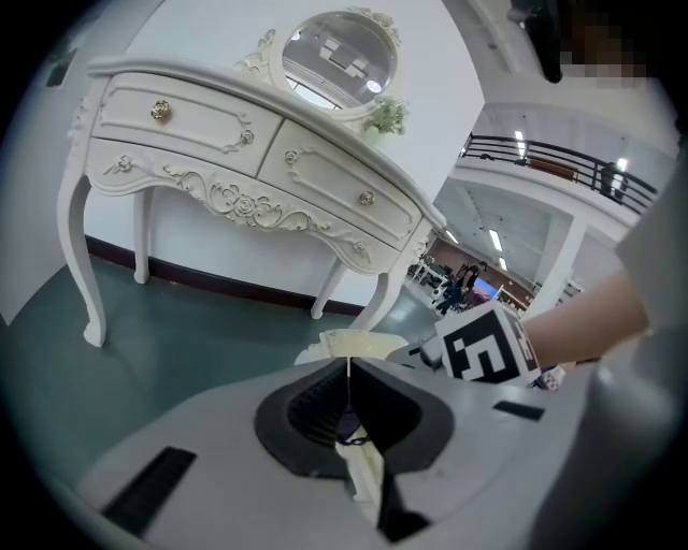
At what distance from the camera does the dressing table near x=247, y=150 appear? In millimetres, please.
Depth: 212 mm.
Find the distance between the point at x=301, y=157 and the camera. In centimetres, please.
25.1 cm.
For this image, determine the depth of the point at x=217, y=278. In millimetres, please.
Approximately 688 mm.
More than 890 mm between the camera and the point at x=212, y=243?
no
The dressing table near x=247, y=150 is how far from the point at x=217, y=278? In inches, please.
The distance is about 27.8 in.
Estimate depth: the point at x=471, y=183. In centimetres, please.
The camera is 246.0 cm from the point at x=471, y=183.
